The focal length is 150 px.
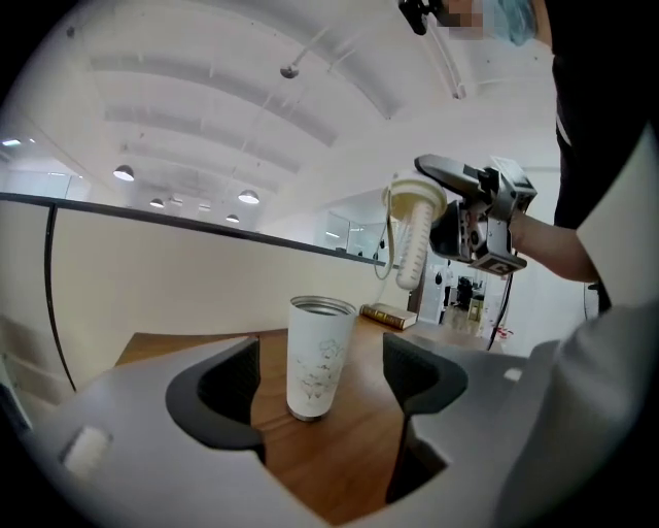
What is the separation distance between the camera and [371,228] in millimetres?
4711

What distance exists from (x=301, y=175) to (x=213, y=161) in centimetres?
255.1

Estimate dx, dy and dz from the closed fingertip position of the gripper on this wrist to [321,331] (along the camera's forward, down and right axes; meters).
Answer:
(0.041, 0.018, -0.014)

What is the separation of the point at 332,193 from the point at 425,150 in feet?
6.401

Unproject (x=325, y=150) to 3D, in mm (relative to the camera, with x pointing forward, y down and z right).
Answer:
(3299, -2726, -44)

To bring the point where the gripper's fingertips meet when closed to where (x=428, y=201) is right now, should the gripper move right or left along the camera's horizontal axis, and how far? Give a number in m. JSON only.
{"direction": "right", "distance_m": 0.111}

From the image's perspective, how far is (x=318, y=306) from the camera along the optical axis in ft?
0.638

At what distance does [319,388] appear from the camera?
154mm

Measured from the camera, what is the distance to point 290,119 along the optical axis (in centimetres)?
243.1

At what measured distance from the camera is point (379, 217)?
427.2cm

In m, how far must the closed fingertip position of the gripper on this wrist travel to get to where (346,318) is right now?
0.053

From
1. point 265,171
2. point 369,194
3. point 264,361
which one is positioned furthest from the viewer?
point 265,171

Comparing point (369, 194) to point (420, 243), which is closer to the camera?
point (420, 243)

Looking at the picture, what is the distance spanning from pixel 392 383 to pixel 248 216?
6442 millimetres

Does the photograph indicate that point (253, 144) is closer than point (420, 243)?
No

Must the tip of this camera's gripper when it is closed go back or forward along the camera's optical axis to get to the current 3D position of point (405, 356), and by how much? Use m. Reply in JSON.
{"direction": "back", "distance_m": 0.047}

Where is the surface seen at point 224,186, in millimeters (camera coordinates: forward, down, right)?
(4324, -2533, -3418)

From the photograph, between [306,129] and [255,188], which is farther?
[255,188]

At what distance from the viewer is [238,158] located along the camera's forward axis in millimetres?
3316

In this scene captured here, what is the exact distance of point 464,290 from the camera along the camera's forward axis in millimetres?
4298

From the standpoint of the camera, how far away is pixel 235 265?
1.230 ft

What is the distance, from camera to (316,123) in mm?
2571

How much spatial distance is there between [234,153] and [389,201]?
4.690m

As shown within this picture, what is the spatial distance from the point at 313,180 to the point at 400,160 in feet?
7.511

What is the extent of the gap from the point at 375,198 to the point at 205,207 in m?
5.430

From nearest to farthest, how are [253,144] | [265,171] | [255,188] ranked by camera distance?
[253,144] → [265,171] → [255,188]

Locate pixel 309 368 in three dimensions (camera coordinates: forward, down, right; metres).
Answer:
(0.152, 0.118, -0.020)
